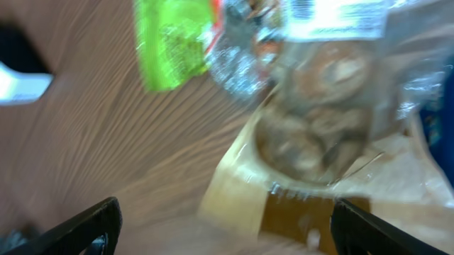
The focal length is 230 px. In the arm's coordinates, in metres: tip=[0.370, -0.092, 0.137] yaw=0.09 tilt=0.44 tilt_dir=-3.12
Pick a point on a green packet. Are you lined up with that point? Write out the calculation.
Green packet: at (172, 20)
Where the gripper would land: (289, 112)
Offset right in the picture ≈ -0.095 m
Offset up in the picture ≈ 0.075 m
Picture right, in the arm's axes = (cos(yaw), sin(yaw)) = (cos(0.09), sin(0.09)) = (0.996, 0.090)
Picture up, in the arm's axes = (-sin(yaw), cos(yaw)) = (-0.090, 0.996)
Move = offset right × picture right + offset up × picture up = -0.095 × (0.996, 0.090) + 0.075 × (-0.090, 0.996) = (-0.101, 0.066) m
Target = tip + move = (0.370, -0.092) + (-0.101, 0.066) = (0.269, -0.026) m
Length of the move = √((-0.101)² + 0.066²) = 0.121 m
Lined up (within 0.02 m)? 0.121 ≥ 0.02, so no
